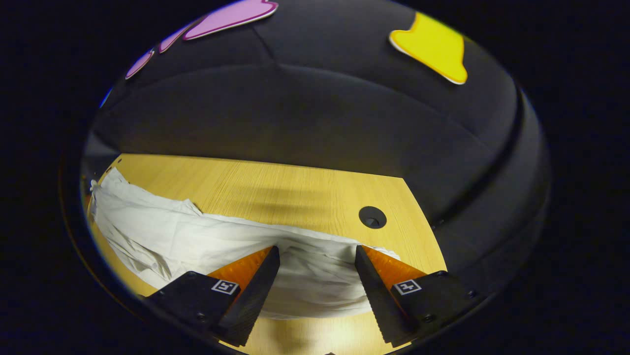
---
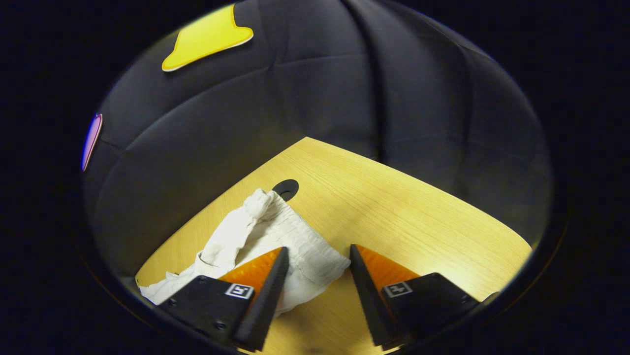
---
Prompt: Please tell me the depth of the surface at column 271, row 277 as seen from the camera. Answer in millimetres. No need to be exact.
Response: 83 millimeters

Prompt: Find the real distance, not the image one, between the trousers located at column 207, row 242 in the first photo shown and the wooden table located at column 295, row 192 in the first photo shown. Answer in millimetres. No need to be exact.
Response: 186 millimeters

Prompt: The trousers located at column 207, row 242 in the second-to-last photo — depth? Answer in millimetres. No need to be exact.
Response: 174 millimeters

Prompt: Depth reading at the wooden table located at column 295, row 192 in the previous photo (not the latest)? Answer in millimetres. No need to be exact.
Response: 293 millimeters

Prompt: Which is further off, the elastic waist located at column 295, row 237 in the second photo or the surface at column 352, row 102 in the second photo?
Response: the surface at column 352, row 102 in the second photo

